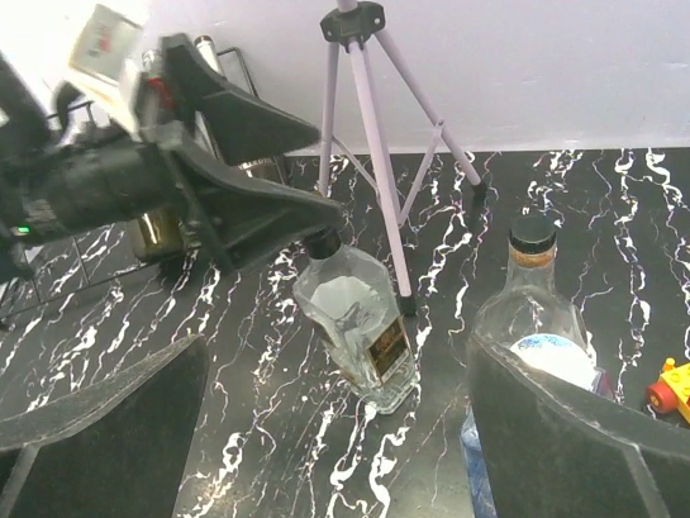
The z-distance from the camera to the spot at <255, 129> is 37.7 centimetres.
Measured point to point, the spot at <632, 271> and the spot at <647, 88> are 25.8 centimetres apart.
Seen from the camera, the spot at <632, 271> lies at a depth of 57.2 centimetres.
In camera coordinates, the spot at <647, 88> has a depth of 65.3 centimetres.
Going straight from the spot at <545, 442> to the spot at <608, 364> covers 48.1 centimetres.
